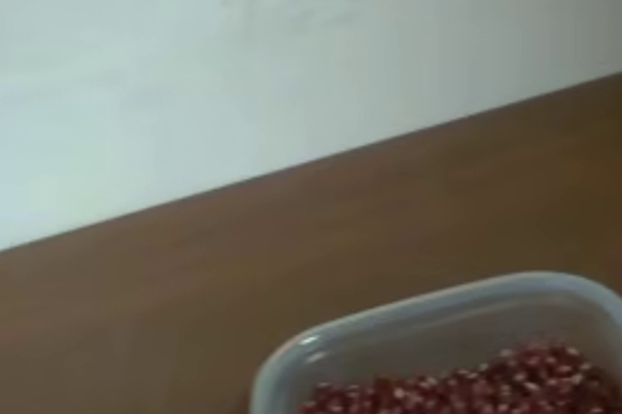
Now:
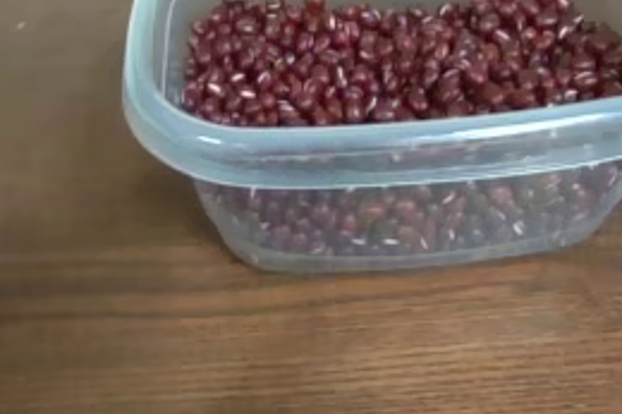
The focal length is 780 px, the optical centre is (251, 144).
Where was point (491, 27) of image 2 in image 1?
[522, 379]
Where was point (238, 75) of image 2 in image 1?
out of view
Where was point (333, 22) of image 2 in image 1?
[400, 392]
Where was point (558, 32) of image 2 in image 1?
[573, 378]
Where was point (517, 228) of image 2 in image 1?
out of view
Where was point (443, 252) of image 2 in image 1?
out of view
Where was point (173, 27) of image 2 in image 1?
out of view
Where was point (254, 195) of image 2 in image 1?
out of view
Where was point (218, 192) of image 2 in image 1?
out of view
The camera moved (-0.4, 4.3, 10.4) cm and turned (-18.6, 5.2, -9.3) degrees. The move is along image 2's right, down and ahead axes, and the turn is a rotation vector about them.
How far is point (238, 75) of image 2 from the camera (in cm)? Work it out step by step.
Match in image 1: out of view, so can't triangulate
Estimated depth ≈ 24.8 cm
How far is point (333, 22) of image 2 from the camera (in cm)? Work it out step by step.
Match in image 1: (400, 392)
Lens distortion: small
Without the rotation = (400, 392) rotated by (18.6, -5.2, 9.3) degrees = (302, 144)
Disparity in y = 144 − 22 = 122 px
Pixels from centre = 144 − 144 = 0 px
Depth = (focal length × move down − pixels from centre × move ahead) / disparity = (780 × 4.3 − 0 × 10.4) / 122 = (3354 − 0) / 122 = 3354 / 122 = 27.5 cm
